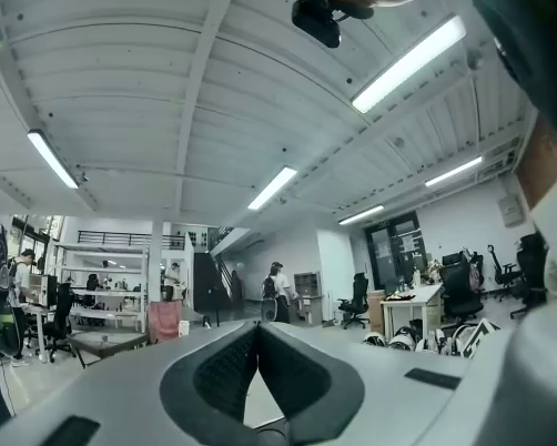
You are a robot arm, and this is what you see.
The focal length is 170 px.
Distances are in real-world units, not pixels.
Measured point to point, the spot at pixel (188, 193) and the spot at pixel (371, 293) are 3.67 metres apart.
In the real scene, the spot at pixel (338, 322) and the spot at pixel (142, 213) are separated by 5.44 metres, point to point.
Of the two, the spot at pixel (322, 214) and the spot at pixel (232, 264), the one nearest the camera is the spot at pixel (322, 214).
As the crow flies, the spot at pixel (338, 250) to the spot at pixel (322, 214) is 1.11 metres.
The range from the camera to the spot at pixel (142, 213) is 3.07 metres.
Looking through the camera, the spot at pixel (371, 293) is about 2.26 metres away.
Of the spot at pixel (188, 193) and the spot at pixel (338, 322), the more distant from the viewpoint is the spot at pixel (338, 322).
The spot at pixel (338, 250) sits 4.68 metres from the camera.
